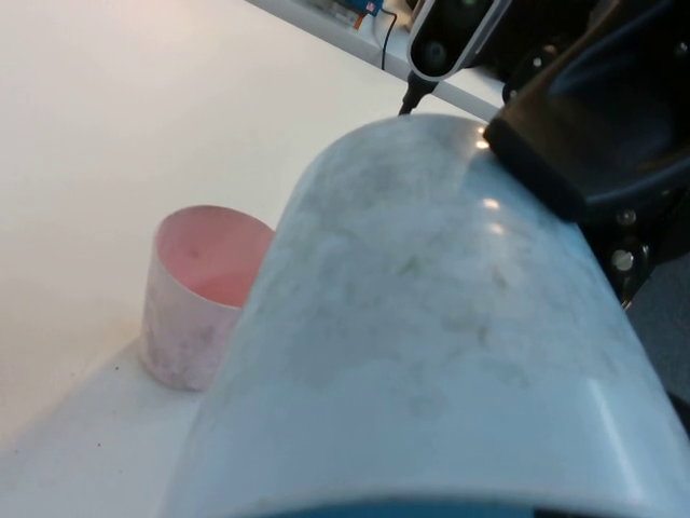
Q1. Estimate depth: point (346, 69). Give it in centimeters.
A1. Point (346, 69) sits about 82.1 cm away.

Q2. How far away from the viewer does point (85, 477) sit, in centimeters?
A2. I'd say 31.0 cm.

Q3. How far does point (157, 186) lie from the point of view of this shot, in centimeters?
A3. Its depth is about 49.3 cm.

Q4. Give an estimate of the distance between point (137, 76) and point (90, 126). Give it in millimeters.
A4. roughly 103 mm

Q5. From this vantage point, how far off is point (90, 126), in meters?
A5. Looks like 0.512 m.

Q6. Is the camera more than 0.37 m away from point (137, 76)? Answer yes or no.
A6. yes

